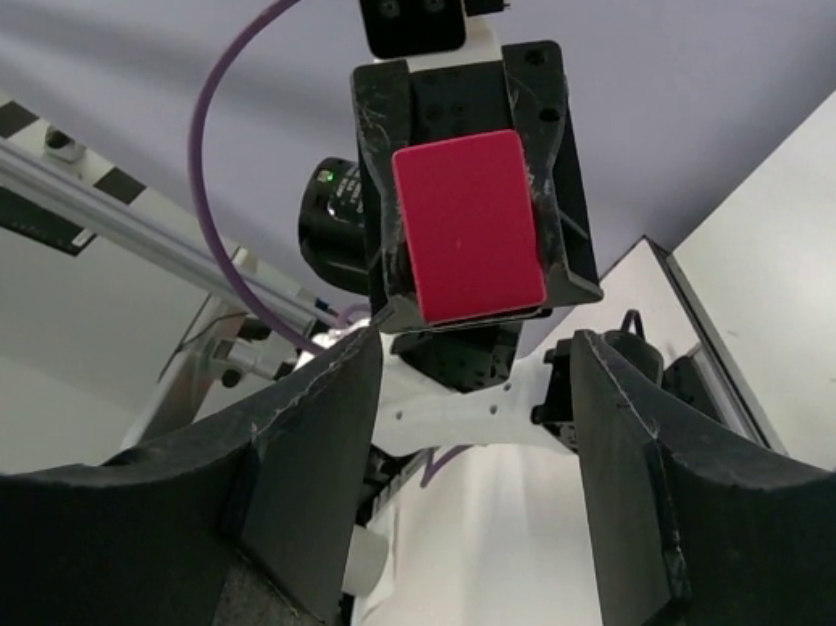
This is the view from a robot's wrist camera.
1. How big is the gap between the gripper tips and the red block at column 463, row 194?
0.035 meters
